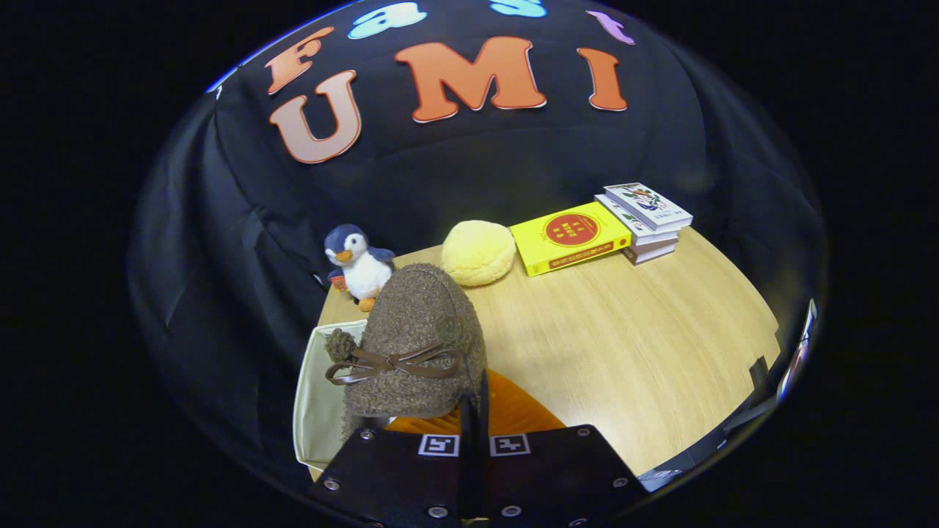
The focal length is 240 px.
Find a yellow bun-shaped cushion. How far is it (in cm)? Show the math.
Pixel: (477, 257)
Edge pixels: (441, 253), (514, 253)
Apparent size = 514 − 441 = 73 px
Physical size ≈ 15.5 cm
Depth = focal length × physical size ÷ apparent size = 240 × 15.5 ÷ 73 = 51.0 cm
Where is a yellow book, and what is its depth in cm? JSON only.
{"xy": [578, 233], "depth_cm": 53.3}
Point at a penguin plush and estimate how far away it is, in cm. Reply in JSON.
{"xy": [363, 262], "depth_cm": 51.0}
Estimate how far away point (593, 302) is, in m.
0.45
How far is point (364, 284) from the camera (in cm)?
52.2
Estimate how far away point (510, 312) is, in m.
0.47
